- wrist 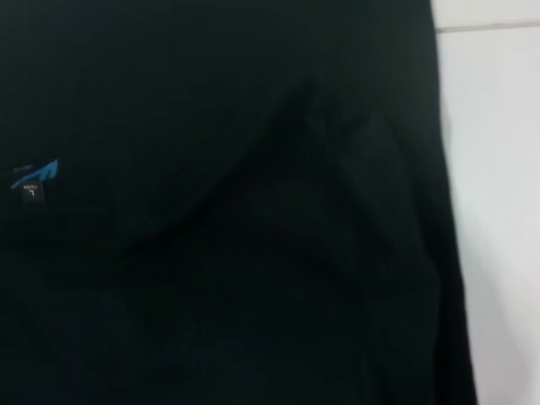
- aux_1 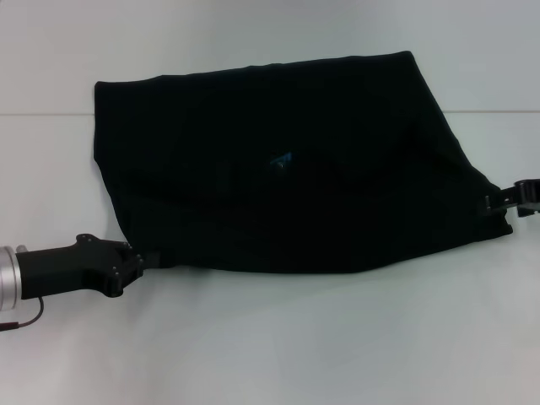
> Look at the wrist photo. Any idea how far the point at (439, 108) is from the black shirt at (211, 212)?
139 mm
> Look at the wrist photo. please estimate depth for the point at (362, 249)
257 mm
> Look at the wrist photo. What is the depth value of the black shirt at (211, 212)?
297 mm
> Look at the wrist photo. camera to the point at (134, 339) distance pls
276 mm
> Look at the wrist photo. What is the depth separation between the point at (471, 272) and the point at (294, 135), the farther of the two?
66 mm
